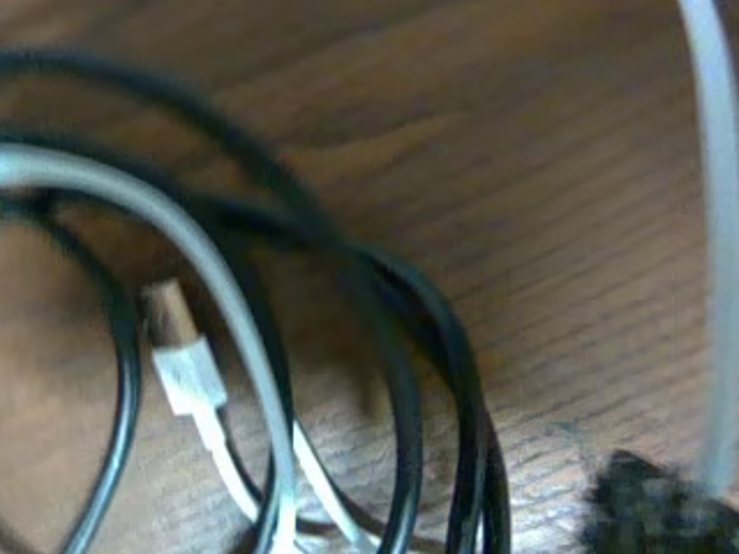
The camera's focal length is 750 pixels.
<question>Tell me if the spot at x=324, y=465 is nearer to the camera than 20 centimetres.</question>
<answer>yep</answer>
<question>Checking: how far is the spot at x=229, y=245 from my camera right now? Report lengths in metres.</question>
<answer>about 0.148 metres</answer>
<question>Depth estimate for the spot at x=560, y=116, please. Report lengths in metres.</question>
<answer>about 0.155 metres</answer>
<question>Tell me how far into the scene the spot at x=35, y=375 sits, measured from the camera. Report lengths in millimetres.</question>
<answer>about 155 millimetres</answer>
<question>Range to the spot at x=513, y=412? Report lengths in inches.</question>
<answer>about 6.0 inches</answer>
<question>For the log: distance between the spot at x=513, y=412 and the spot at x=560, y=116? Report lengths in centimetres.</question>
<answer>about 5.8 centimetres</answer>
